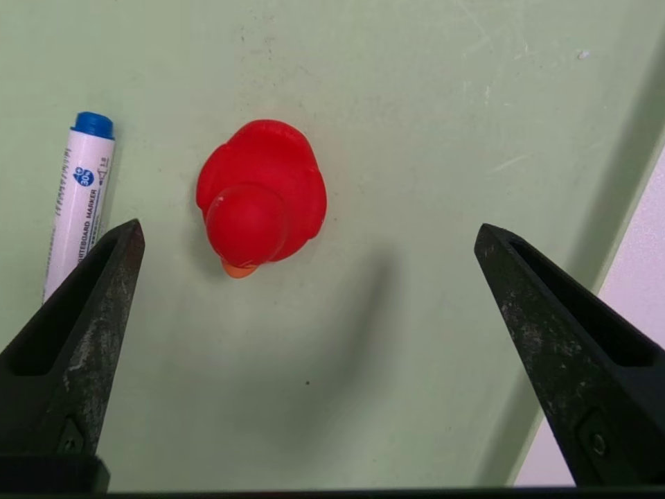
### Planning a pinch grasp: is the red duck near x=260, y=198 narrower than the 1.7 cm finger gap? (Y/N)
N

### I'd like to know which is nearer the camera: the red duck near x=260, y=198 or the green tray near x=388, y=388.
red duck

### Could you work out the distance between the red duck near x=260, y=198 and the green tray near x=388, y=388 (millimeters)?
97

